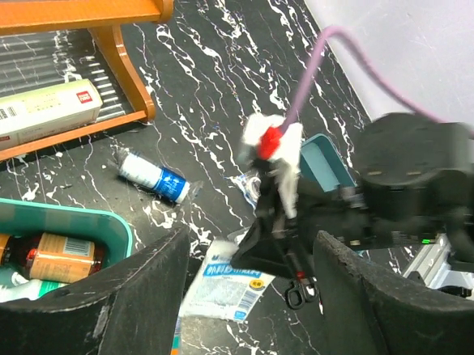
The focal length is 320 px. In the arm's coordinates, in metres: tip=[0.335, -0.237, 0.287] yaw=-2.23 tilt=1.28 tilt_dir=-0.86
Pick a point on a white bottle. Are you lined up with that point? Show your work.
White bottle: pixel (35, 289)
Spot straight below the gripper: (124, 279)
Gap right in the image ~ -0.084 m
Gap up in the image ~ -0.016 m
Image right, in the arm's axes = (cos(yaw), sin(yaw)) = (cos(-2.23), sin(-2.23)) = (-0.612, -0.790)
Image up, in the arm's axes = (-sin(yaw), cos(yaw)) = (0.790, -0.612)
Move = gap right * image right + gap up * image up = -0.084 * (-0.612, -0.790) + (-0.016) * (0.790, -0.612) = (0.039, 0.076) m
New position = tip + move = (0.335, -0.237) + (0.039, 0.076) = (0.374, -0.161) m
Length of the move = sqrt(0.039**2 + 0.076**2) = 0.085 m
Lined up (within 0.02 m)? 0.085 >= 0.02, so no
